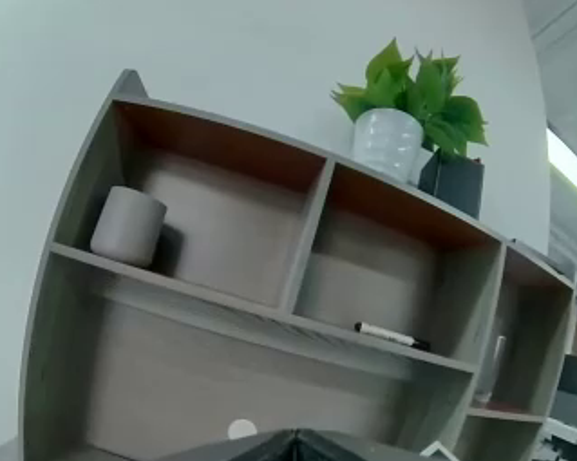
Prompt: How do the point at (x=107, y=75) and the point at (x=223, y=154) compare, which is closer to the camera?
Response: point at (x=223, y=154)

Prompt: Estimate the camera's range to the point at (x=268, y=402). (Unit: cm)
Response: 39.3

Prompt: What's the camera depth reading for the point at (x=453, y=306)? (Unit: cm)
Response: 42.6

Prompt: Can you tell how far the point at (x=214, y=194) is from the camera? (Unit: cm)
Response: 46.4

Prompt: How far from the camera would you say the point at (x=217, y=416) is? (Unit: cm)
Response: 37.6

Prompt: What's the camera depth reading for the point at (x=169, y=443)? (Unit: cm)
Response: 35.0

